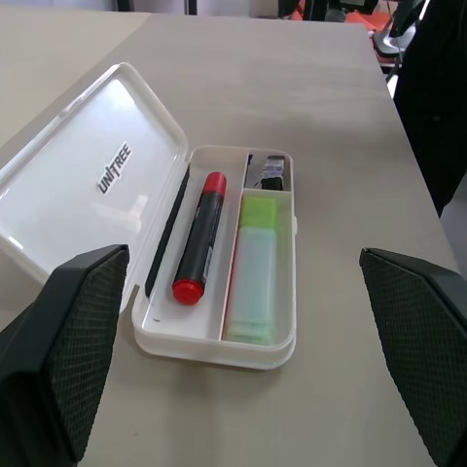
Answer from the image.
Q: Estimate depth: the stubby pale mint-green translucent marker at (x=254, y=266).
A: 0.235 m
Q: How wide does the slim red marker at (x=198, y=236) measure?
A: 0.017 m
Q: Distance of the slim red marker at (x=198, y=236) relative to the stubby pale mint-green translucent marker at (x=254, y=266)?
A: 0.040 m
Q: Report the depth value at the slim red marker at (x=198, y=236).
A: 0.246 m
